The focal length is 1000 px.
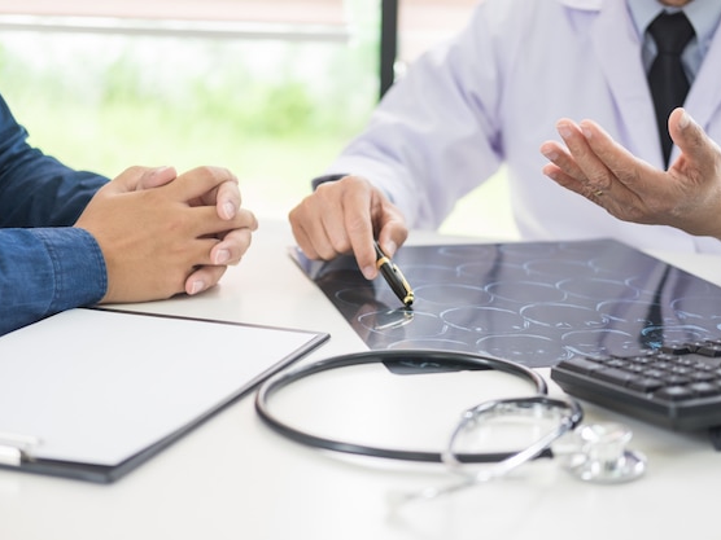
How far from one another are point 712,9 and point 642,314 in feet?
2.88

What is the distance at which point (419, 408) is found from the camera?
72 cm

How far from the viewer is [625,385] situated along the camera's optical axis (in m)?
0.67

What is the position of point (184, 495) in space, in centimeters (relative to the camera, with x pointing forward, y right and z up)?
(58, -10, -13)

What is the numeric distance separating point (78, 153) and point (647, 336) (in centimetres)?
621

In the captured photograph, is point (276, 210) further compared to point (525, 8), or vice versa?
point (276, 210)

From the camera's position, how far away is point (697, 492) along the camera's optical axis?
1.92 ft

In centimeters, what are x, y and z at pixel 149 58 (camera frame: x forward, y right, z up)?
(624, -131, 132)

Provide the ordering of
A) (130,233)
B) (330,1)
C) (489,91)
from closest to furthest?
1. (130,233)
2. (489,91)
3. (330,1)

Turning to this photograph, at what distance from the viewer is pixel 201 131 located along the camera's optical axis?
6747 mm

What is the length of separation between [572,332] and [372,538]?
0.44 meters

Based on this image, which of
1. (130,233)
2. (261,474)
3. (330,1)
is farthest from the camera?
(330,1)

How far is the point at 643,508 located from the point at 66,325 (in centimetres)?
55

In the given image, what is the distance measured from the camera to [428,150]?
177 cm

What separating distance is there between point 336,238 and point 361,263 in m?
0.07

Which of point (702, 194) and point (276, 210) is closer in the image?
point (702, 194)

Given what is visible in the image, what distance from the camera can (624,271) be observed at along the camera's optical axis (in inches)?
47.5

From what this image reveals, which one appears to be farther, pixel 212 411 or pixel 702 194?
pixel 702 194

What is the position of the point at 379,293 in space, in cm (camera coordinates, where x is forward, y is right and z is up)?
(108, 2, -3)

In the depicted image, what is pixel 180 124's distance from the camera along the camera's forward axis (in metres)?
6.70

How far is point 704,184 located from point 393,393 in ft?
1.70

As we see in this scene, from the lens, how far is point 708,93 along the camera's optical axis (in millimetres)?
1632

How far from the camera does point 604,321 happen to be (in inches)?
37.8
